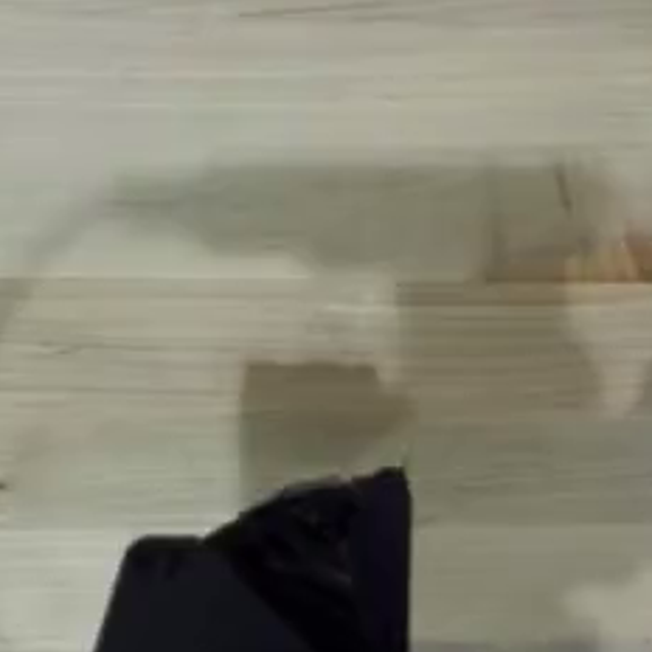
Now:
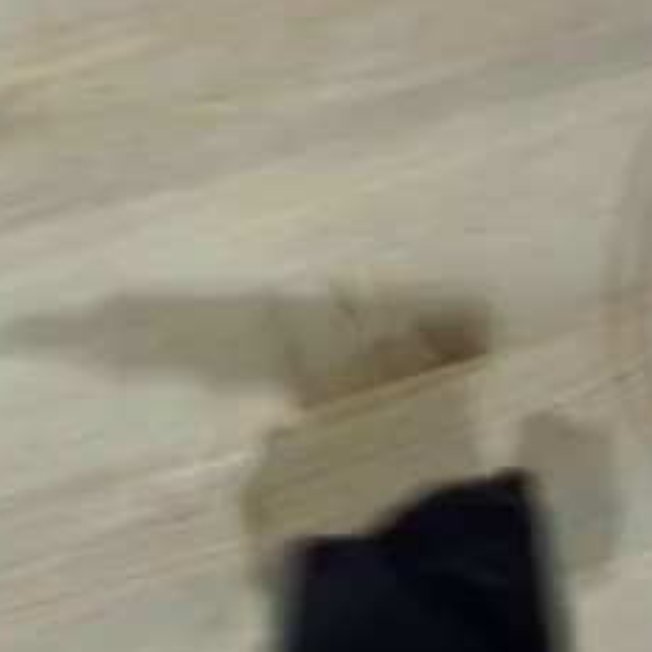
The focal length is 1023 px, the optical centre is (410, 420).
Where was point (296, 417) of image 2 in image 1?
[471, 287]
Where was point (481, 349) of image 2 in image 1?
out of view
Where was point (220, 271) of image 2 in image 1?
[451, 121]
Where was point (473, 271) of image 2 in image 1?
out of view
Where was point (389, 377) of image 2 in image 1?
[582, 278]
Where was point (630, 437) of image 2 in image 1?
out of view
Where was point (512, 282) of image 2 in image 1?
out of view
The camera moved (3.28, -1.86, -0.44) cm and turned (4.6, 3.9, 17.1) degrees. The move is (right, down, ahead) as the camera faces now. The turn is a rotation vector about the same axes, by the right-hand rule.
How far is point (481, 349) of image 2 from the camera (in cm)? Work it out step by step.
Match in image 1: out of view, so can't triangulate
Depth ≈ 39.7 cm
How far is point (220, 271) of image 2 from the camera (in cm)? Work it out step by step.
Match in image 1: (451, 121)
Lens distortion: small
With the camera's turn undone = (451, 121) rotated by (-4.6, -3.9, -17.1) degrees = (306, 218)
Parallax in x = 306 − 220 = 86 px
Pixels from centre = 306 − 410 = -104 px
Depth = (focal length × move right − pixels from centre × move ahead) / parallax = (1023 × 3.28 − (-104) × (-0.44)) / 86 = (3355.44 − 45.76) / 86 = 3309.68 / 86 = 38.5 cm
